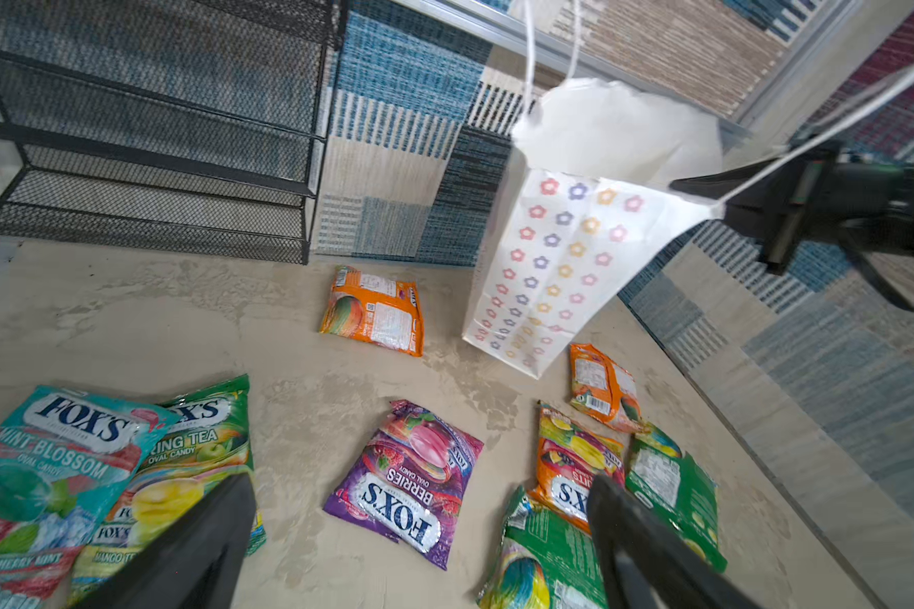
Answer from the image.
1. Suppose someone pokes the yellow-green packet at 194,452 so it slides left in the picture; does it go toward the centre or away from the centre of the frame?
a: toward the centre b: away from the centre
b
2. A tight bounding box around the yellow-green packet at 194,452 must grow to also include the teal packet at 45,467. Which side edge has to be pushed outward, the left or right one?
a: left b: right
a
3. Counting everything to the gripper's left as seen by the camera, is the teal packet at 45,467 one of the things counted?
a: yes b: no
a
